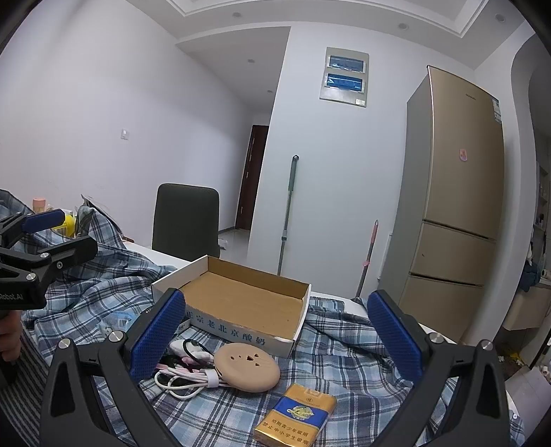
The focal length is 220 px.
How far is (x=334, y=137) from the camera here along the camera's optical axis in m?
1.338

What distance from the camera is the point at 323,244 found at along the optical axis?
1.427 m

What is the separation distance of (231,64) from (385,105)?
2.016 metres

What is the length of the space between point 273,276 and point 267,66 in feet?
8.761

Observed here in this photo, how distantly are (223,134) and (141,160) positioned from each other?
172.0 cm

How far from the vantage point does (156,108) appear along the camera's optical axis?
68.56 inches

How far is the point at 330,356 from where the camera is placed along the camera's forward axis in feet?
0.897

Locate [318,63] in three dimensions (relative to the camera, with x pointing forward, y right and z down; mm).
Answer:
(1284, 327, -1202)

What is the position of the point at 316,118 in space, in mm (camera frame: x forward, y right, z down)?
(1351, 284, -720)

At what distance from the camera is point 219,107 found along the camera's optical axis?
9.394 feet

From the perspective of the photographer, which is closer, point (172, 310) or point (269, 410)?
point (172, 310)

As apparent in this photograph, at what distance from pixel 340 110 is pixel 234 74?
2.006 m

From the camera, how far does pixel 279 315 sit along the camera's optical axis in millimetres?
368

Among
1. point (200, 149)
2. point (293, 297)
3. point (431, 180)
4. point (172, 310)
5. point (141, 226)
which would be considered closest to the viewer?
point (172, 310)

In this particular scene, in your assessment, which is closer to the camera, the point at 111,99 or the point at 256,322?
the point at 256,322

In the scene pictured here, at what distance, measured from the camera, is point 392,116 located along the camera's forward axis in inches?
47.58

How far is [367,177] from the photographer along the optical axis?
1311mm

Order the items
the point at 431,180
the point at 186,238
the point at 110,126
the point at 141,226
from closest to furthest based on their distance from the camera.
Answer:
1. the point at 431,180
2. the point at 186,238
3. the point at 110,126
4. the point at 141,226

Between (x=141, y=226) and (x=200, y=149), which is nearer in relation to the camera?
(x=141, y=226)

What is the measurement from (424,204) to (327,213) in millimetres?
675

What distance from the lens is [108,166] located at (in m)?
1.405

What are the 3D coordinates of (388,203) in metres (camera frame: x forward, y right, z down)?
(1.292, 0.747, -0.134)

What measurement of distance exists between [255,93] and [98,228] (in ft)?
11.572
